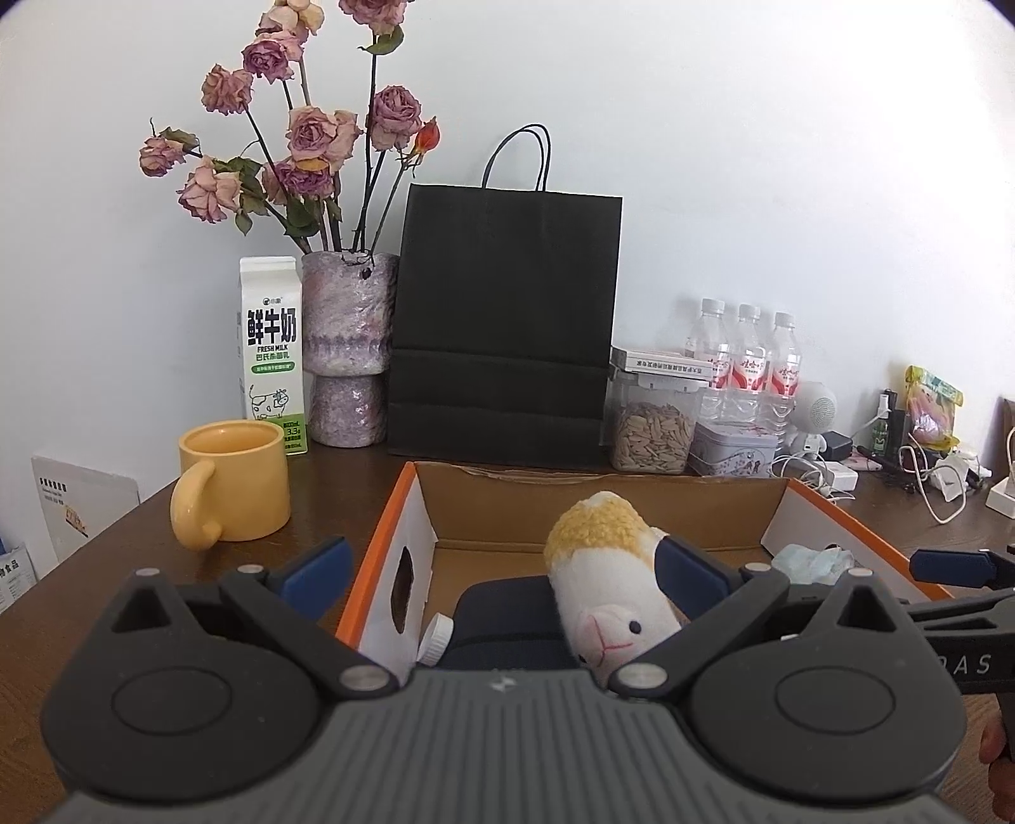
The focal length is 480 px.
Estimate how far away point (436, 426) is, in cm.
56.2
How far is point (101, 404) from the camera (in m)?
0.668
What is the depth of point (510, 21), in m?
0.516
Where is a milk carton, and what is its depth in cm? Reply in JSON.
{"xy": [271, 355], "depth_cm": 48.6}
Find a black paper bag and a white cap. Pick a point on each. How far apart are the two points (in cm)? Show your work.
Black paper bag: at (505, 330), depth ~ 53.6 cm
White cap: at (435, 636), depth ~ 22.4 cm
Offset in the image plane ~ 21.8 cm
Depth offset = 53.6 - 22.4 = 31.2 cm
Straight-line distance = sqrt(offset in the image plane**2 + depth offset**2) = sqrt(21.8**2 + 31.2**2) = 38.1 cm
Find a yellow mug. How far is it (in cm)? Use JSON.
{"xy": [232, 482], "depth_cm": 31.6}
